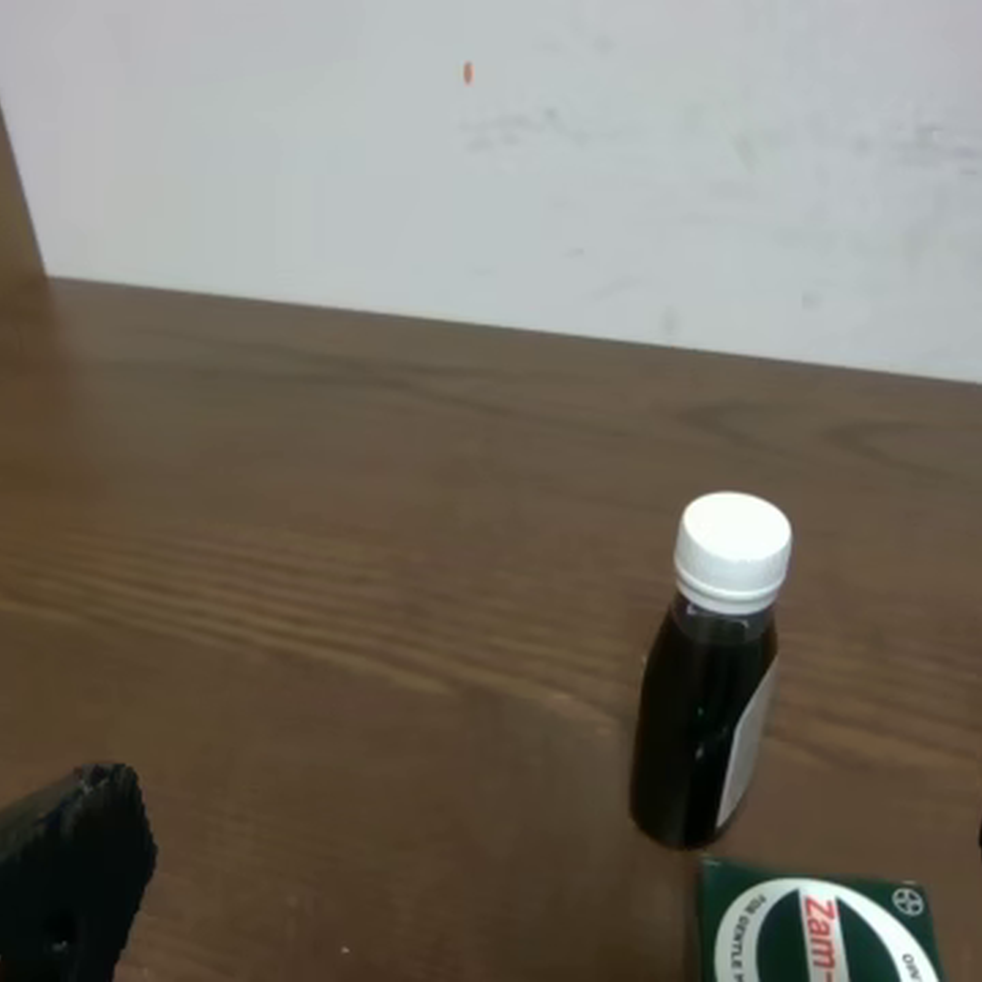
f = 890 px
[request] Tell me if the green Zam-Buk box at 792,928 is further right than the fingers.
[reply] yes
[request] Is the robot's tool lined up with the dark bottle, allowing 2 inches of error?
[reply] no
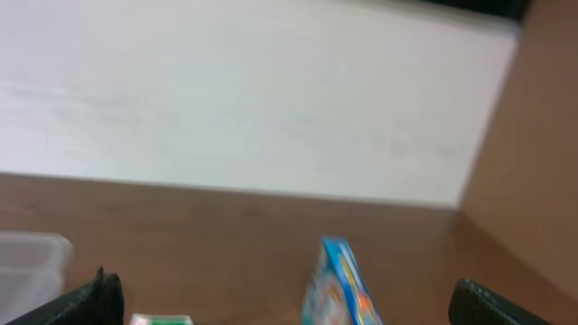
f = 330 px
[request] Tell me if the container at 14,261 is further right than the fingers.
[reply] no
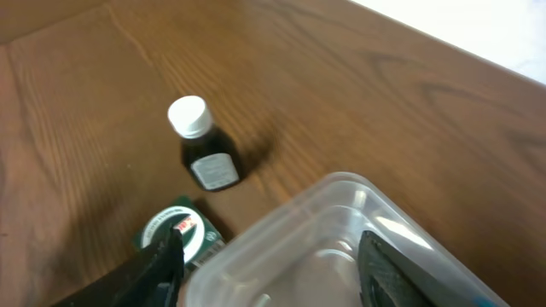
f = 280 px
[request] Tell me if the container at 285,267 is further right than the fingers.
[reply] yes
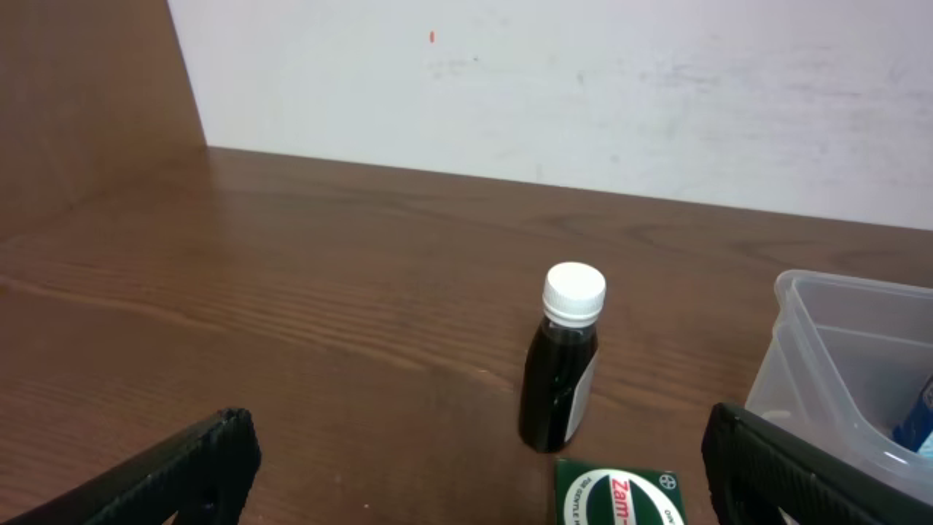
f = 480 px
[request] Tell me if the green Zam-Buk box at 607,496 is further right than the fingers.
[reply] yes
